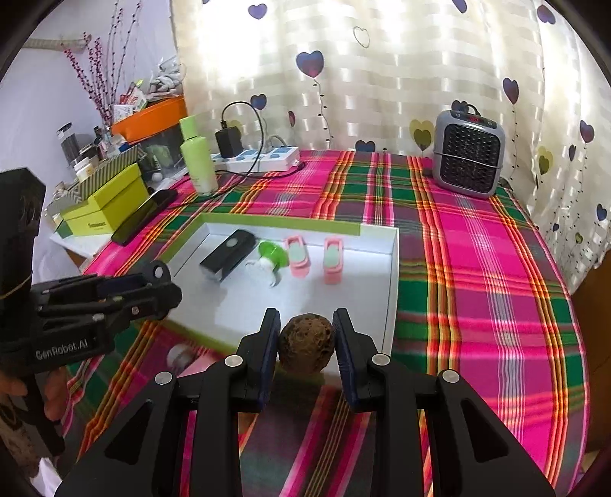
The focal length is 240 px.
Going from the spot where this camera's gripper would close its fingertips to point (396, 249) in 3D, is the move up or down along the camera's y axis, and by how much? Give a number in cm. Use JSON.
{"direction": "up", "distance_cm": 4.3}

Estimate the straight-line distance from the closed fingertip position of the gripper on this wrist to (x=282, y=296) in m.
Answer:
0.09

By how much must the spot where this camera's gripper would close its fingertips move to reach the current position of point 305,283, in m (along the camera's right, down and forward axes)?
(0.000, -0.011, 0.092)

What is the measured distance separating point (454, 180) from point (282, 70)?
1.425 feet

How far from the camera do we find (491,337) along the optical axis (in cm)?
14.6

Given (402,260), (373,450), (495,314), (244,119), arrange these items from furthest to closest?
1. (244,119)
2. (402,260)
3. (495,314)
4. (373,450)

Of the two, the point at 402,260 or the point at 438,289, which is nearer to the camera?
the point at 438,289

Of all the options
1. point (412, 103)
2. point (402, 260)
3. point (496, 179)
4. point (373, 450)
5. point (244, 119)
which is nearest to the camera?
point (373, 450)

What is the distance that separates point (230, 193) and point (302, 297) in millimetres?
262

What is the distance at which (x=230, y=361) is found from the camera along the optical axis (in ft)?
0.25

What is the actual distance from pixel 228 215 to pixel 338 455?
26.2 centimetres

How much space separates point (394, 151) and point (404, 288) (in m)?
0.40

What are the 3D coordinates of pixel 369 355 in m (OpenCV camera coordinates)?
(0.025, 0.038, 0.082)

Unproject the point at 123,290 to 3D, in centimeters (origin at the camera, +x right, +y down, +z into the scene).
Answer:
(-14.3, 2.7, 14.5)

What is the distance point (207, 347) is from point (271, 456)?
104mm

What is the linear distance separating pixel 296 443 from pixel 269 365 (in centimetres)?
9.2

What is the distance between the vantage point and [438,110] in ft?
1.21

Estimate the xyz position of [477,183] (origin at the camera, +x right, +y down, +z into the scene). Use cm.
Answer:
(26.6, -11.3, 27.6)

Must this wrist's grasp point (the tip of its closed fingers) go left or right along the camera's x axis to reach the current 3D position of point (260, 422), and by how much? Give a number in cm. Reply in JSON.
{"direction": "left", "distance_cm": 3.2}

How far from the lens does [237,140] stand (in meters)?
0.46

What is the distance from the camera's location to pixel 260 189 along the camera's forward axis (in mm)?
375

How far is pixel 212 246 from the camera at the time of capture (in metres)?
0.28

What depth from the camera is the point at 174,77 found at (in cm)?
39.7

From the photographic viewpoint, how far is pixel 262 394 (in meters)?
0.07

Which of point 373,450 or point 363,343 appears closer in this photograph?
point 363,343

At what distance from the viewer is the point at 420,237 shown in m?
0.25

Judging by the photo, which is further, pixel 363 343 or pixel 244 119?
pixel 244 119
